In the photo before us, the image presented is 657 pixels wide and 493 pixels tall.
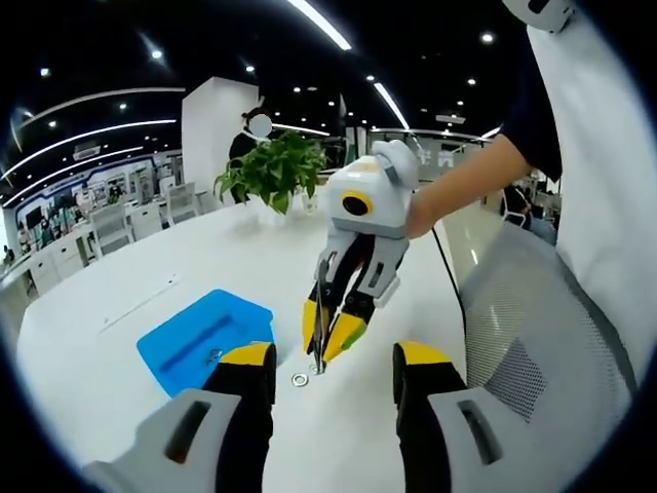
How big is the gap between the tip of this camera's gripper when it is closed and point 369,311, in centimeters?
6.7

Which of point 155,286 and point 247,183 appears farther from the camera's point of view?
point 247,183

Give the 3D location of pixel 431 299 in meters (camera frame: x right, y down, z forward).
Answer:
(0.176, 0.093, 0.350)

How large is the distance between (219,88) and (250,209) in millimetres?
2799

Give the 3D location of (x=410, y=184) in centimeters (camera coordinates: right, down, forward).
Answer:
(6.7, -5.4, 17.3)

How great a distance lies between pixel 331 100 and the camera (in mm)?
4040

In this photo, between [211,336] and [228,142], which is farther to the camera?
[228,142]

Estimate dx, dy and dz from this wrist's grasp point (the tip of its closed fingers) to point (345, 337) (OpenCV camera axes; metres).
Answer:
(0.007, 0.015, 0.050)

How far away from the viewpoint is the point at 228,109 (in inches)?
100.81

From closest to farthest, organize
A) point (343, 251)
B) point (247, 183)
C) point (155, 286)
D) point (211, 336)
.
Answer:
point (343, 251)
point (211, 336)
point (155, 286)
point (247, 183)

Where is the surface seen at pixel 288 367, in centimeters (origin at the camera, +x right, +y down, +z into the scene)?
(-5.4, 14.7, 23.3)

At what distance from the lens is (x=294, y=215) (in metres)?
0.94

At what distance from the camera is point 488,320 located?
0.879 feet

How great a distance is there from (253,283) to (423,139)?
229.30 inches

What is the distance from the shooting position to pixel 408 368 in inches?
3.13

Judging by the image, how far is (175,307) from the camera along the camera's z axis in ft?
1.05

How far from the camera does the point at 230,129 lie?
270.0cm

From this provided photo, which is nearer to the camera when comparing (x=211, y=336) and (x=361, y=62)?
(x=211, y=336)

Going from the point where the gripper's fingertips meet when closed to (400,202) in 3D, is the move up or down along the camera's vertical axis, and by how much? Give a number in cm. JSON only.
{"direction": "up", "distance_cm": 9.6}

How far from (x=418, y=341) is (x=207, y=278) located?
436 millimetres

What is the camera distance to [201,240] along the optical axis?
2.174 feet

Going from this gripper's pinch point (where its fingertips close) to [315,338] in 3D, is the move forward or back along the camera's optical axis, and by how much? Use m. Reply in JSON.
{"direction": "forward", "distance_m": 0.061}

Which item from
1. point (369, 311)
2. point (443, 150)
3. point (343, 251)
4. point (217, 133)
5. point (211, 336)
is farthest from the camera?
point (443, 150)

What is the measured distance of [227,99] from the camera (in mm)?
2480

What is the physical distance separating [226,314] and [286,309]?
101 mm

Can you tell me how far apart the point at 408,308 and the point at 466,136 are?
19.989ft

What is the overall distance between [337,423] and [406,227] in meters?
0.20
